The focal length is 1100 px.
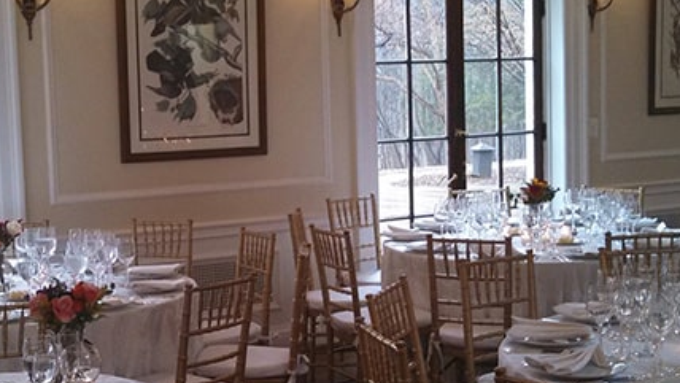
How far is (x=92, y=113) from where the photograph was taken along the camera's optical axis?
7008 millimetres

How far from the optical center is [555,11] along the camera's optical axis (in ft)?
29.7

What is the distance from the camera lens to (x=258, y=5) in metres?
7.53

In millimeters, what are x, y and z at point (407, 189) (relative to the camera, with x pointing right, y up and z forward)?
(515, 12, 8520)

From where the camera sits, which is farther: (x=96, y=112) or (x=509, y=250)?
(x=96, y=112)

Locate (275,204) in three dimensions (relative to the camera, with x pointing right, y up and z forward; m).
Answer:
(-0.45, -0.09, 7.72)

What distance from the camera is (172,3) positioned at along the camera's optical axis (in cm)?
722

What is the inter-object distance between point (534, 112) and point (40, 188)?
168 inches

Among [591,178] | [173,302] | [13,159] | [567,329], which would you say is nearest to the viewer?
[567,329]

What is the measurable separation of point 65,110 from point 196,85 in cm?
91

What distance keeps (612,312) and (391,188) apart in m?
4.26

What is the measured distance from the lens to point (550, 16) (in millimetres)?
9083

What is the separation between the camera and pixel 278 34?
25.1 feet

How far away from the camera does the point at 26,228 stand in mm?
6503

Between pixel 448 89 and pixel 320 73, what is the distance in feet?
4.29

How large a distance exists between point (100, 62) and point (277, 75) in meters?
1.28

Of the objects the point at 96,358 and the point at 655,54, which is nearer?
the point at 96,358

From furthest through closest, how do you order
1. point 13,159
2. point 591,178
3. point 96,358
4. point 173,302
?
1. point 591,178
2. point 13,159
3. point 173,302
4. point 96,358

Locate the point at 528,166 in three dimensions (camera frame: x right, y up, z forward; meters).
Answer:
(1.55, 0.21, 9.23)

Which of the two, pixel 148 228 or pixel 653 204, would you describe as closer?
pixel 148 228

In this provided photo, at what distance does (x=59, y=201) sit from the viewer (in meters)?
6.91

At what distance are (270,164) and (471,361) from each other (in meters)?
2.84

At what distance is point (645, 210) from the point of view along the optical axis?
9.52 meters
